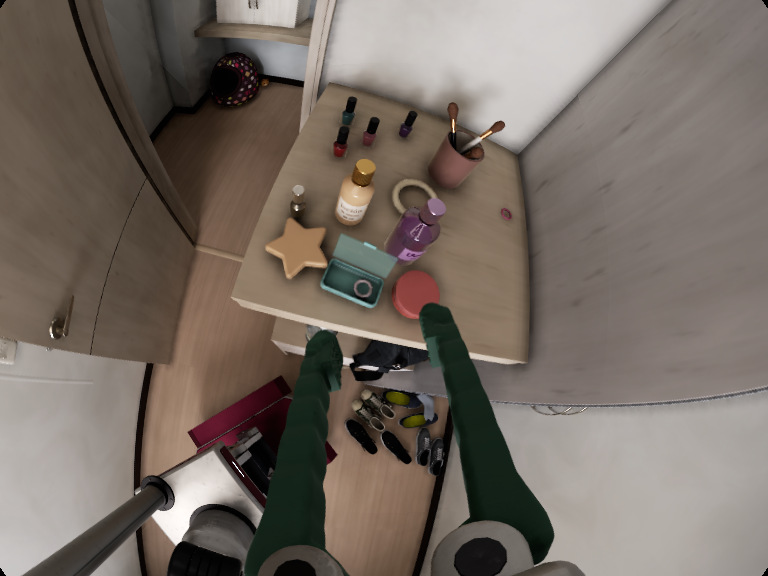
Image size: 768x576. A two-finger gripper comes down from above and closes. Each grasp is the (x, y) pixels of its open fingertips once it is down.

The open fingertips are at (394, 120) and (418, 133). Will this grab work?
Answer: No

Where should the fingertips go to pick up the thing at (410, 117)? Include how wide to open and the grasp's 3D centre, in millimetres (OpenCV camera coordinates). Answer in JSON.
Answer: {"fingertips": [[395, 123], [419, 127]], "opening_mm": 47, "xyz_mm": [43, -296, 464]}

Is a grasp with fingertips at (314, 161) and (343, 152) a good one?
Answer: No

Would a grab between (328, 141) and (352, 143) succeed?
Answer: Yes

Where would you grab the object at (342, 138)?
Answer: [[329, 138], [352, 148]]

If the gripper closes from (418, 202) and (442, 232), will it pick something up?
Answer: Yes

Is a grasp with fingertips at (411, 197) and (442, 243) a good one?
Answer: Yes

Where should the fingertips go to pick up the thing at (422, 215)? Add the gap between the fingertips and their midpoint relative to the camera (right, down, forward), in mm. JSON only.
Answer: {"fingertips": [[411, 208], [439, 232]], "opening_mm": 45, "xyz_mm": [50, -81, 333]}

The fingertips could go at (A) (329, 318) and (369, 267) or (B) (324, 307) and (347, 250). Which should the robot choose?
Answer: B

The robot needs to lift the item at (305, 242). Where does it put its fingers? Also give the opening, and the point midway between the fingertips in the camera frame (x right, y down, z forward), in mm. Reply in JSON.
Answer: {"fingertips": [[314, 294], [330, 251]], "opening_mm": 64, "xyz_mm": [-81, -20, 369]}

